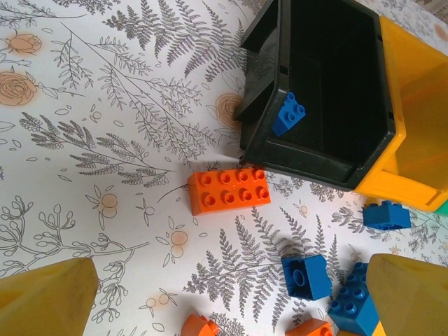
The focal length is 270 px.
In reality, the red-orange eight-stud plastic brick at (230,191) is three centimetres wide.
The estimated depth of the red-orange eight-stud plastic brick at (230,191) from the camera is twenty-two centimetres.
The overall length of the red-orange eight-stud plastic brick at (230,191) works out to seven centimetres.
